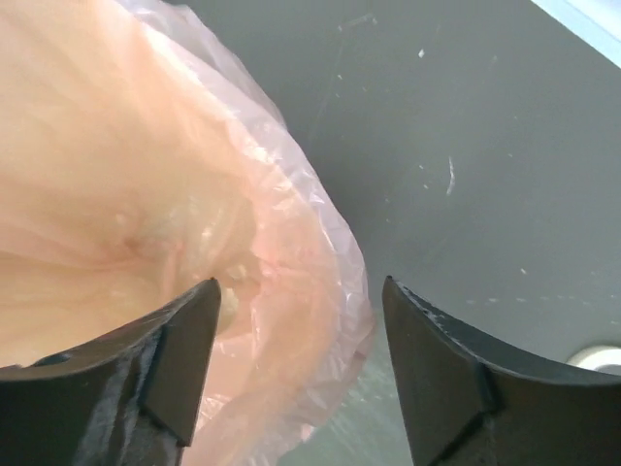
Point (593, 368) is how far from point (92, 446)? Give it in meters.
About 0.44 meters.
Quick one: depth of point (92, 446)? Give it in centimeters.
Point (92, 446) sits about 6 centimeters away.
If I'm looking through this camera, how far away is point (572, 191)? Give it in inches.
Its depth is about 15 inches.
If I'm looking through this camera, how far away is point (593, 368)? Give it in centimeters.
36 centimeters from the camera.
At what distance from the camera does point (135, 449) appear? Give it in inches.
Around 3 inches.
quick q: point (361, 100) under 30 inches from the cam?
Yes
